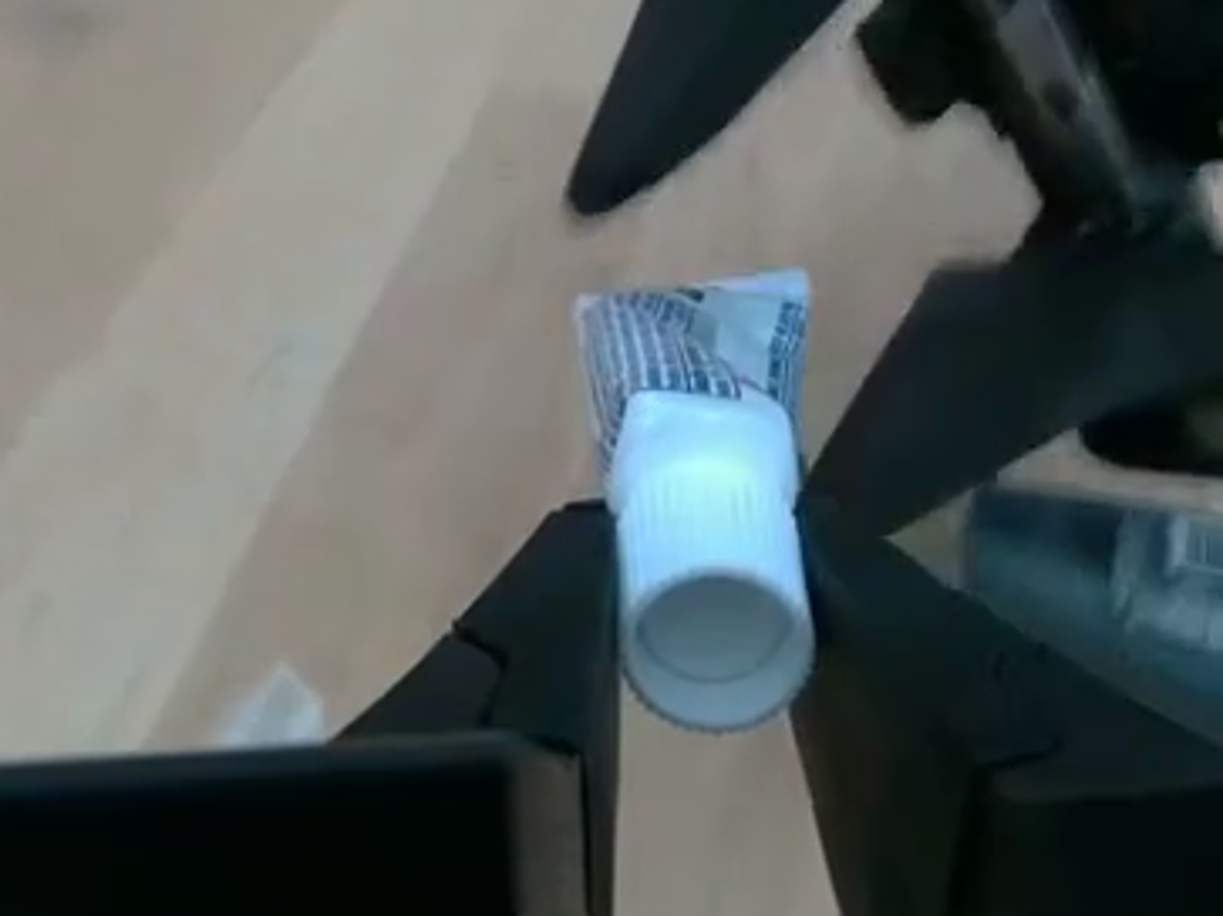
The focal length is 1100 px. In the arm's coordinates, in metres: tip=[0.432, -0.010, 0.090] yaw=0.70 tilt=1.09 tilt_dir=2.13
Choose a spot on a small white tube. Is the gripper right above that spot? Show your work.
Small white tube: at (695, 449)
Going straight down, the gripper lands at: (702, 537)
Offset right in the image ≈ -0.004 m
Offset up in the image ≈ 0.002 m
Image right, in the arm's axes = (cos(yaw), sin(yaw)) = (cos(0.70), sin(0.70)) = (0.765, 0.644)
Image up, in the arm's axes = (-sin(yaw), cos(yaw)) = (-0.644, 0.765)
Move = offset right × image right + offset up × image up = -0.004 × (0.765, 0.644) + 0.002 × (-0.644, 0.765) = (-0.004, -0.001) m
Goal = tip + move = (0.432, -0.010) + (-0.004, -0.001) = (0.428, -0.011) m
Length of the move = √((-0.004)² + (-0.001)²) = 0.004 m
Lined up (within 0.02 m)? 0.004 < 0.02, so yes
